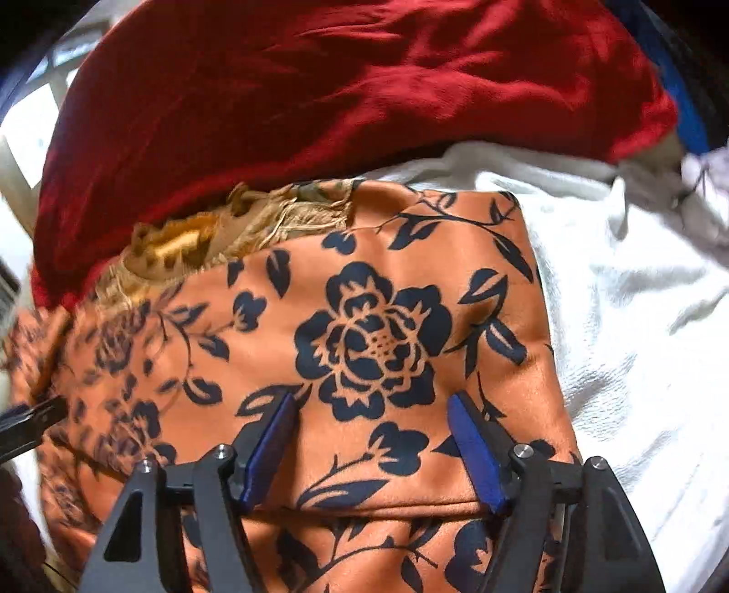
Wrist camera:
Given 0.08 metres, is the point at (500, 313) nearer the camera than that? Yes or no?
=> no
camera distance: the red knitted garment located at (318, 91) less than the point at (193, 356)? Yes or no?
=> no
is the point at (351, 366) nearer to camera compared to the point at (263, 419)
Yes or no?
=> no
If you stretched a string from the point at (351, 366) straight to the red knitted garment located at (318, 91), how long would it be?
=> ~0.255 metres
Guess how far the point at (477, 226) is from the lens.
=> About 0.134 metres.
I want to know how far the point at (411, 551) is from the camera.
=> That's 0.077 metres.
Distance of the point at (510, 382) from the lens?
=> It's roughly 0.100 metres from the lens.
